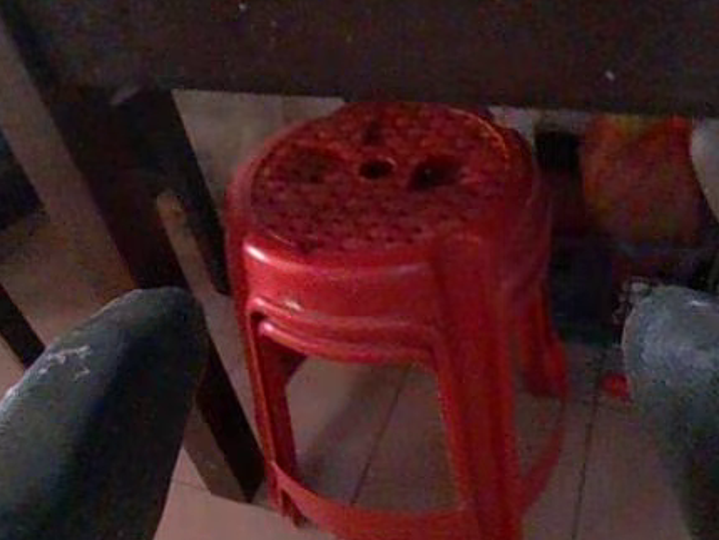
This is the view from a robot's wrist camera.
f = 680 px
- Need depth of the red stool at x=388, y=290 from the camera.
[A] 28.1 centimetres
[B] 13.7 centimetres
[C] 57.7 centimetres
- [C]
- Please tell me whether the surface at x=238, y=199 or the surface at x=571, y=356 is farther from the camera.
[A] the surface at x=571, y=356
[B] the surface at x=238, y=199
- [A]
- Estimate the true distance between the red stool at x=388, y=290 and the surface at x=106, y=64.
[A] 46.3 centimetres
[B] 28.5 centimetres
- [B]
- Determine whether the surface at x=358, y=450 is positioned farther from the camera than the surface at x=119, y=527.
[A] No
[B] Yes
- [B]
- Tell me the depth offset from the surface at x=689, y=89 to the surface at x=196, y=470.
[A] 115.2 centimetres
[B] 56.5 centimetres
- [B]
